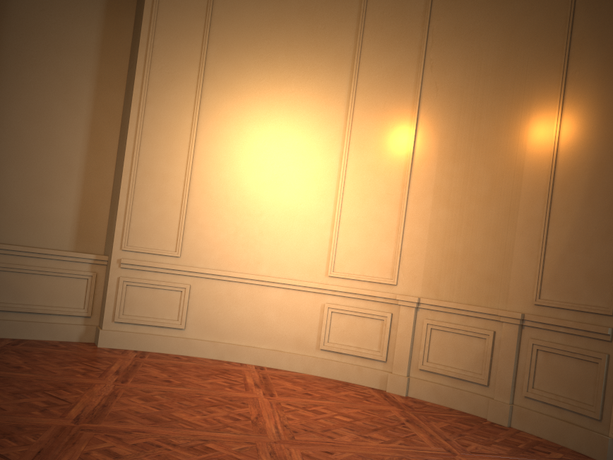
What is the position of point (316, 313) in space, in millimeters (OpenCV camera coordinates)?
(100, 814, 6078)

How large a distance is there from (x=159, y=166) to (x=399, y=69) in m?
2.53

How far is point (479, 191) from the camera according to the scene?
5339 mm

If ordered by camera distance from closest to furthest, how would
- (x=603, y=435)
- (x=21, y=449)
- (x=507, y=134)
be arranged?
1. (x=21, y=449)
2. (x=603, y=435)
3. (x=507, y=134)

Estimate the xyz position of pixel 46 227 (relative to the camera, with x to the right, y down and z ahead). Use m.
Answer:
(-2.64, -0.02, 6.43)

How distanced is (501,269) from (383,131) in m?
1.77

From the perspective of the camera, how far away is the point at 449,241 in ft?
18.0

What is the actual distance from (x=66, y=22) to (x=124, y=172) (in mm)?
1689

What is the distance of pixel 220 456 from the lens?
324cm

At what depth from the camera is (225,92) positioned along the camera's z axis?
6406mm

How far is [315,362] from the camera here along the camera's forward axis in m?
6.00

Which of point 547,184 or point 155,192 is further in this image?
point 155,192

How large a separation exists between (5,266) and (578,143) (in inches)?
203

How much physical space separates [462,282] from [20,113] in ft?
15.0

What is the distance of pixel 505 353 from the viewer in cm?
488

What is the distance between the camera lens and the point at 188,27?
641cm

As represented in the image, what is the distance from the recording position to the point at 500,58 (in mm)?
5370

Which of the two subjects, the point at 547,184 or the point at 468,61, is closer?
the point at 547,184

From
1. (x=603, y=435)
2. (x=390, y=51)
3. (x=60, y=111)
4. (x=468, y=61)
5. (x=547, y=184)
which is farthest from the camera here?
(x=60, y=111)

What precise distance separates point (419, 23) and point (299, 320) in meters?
3.04

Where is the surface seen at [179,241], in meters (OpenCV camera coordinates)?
(-1.27, 0.12, 6.29)

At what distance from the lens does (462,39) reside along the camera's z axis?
565 centimetres

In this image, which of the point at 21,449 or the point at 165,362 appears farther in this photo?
the point at 165,362
